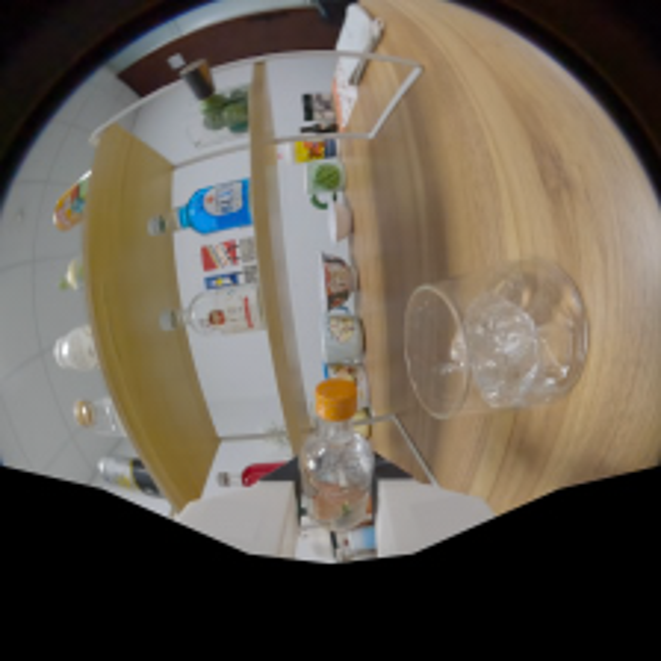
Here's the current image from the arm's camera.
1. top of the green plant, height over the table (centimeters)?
6.4 cm
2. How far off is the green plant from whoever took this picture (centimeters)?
52.9 cm
